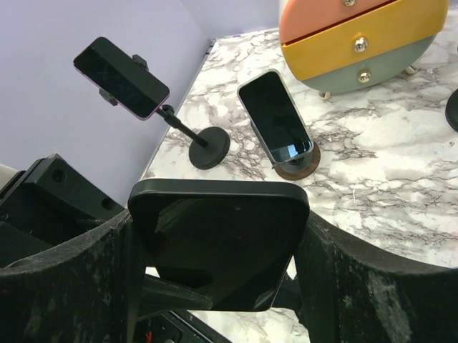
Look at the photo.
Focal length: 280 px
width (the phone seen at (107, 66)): 7 cm
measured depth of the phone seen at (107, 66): 43 cm
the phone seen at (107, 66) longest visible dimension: 14 cm
